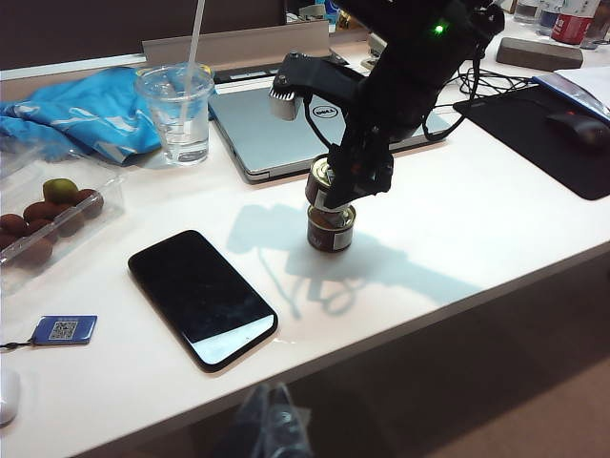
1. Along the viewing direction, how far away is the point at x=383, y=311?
43.0 centimeters.
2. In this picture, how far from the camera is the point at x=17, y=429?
33.2 centimeters.
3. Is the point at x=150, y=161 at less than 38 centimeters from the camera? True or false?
False.
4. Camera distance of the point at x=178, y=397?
35.8 centimeters.
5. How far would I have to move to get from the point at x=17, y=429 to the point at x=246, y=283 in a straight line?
21.5 centimeters.
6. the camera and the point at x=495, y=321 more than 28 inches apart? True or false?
True.
